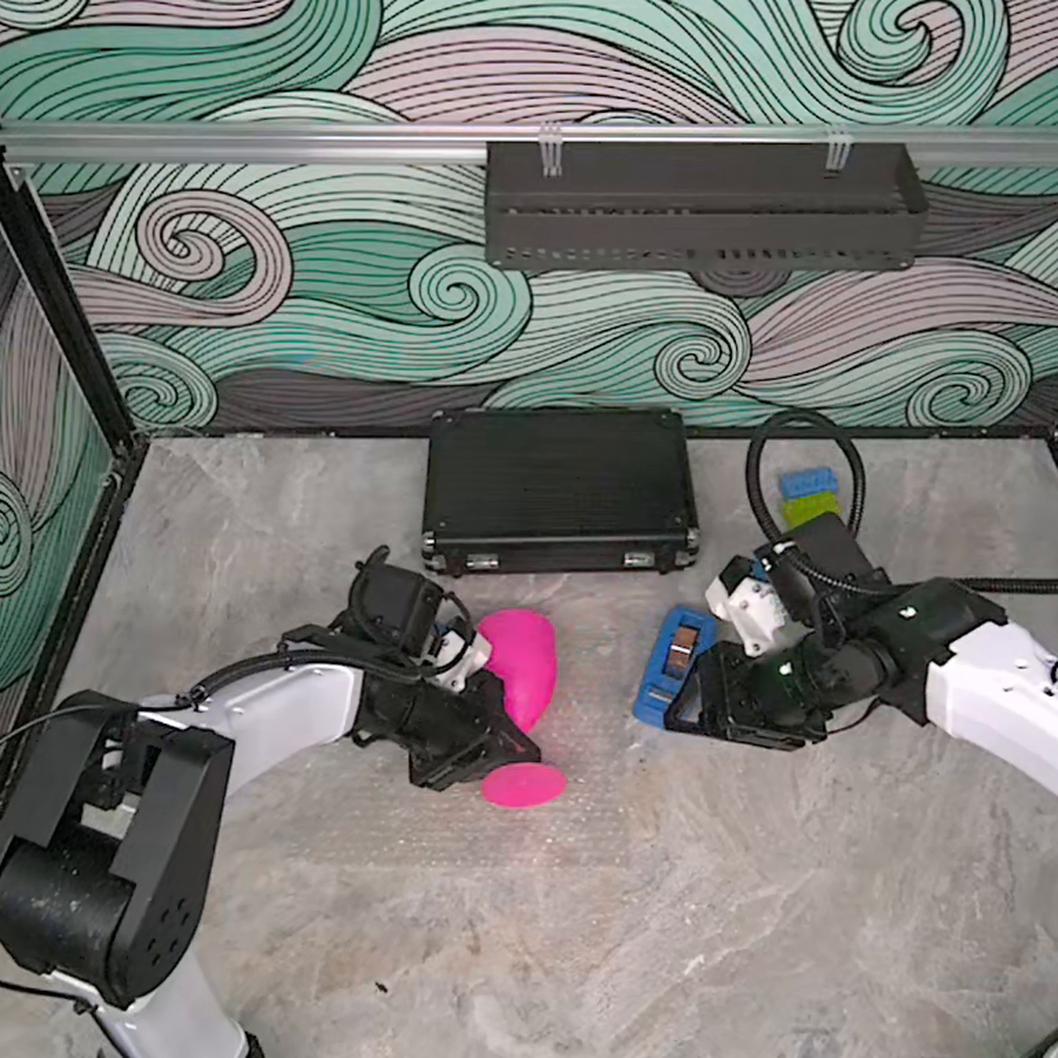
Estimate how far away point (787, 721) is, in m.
0.73
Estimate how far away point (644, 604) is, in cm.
107.7
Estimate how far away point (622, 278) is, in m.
1.10
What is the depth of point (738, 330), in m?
1.18
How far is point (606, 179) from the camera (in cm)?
97.7
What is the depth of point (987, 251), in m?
1.09
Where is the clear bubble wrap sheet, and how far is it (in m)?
(370, 841), 0.896 m
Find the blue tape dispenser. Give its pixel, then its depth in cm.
(687, 633), 99.6 cm
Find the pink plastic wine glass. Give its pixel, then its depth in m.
(523, 645), 0.934 m
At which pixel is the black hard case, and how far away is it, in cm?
(600, 465), 116.9 cm
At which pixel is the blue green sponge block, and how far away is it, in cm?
(806, 497), 115.2 cm
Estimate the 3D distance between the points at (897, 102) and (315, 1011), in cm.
97.0
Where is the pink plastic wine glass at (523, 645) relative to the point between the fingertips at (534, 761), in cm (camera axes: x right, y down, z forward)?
-1.1, -9.7, 4.3
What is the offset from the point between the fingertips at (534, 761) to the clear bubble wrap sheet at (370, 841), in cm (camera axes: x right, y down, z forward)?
-14.7, 7.3, 0.5
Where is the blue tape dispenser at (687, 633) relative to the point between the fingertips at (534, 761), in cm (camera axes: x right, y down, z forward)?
15.0, -10.2, 10.5
